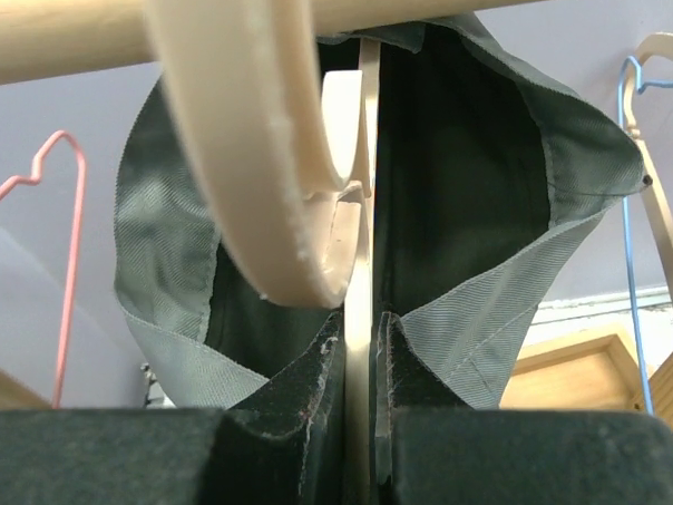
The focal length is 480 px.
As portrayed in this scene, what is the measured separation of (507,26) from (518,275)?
0.296 m

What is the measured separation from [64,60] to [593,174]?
0.567 feet

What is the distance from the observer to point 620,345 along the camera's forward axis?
58.8cm

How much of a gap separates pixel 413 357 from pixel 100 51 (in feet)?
0.342

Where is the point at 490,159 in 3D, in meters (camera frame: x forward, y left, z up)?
(0.195, -0.064, 0.038)

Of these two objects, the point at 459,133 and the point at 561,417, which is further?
the point at 459,133

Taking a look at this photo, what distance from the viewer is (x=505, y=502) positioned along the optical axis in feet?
0.094

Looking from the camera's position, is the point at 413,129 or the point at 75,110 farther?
the point at 75,110

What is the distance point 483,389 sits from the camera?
0.170 metres

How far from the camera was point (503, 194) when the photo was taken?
0.194m

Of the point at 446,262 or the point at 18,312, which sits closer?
the point at 446,262

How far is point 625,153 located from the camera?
16.6cm

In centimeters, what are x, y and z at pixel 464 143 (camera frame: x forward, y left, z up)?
(19.7, -5.3, 4.5)

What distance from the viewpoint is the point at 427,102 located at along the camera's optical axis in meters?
0.197

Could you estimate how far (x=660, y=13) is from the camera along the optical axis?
0.368 metres

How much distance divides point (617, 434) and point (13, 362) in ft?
1.829

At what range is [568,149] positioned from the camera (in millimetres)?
182
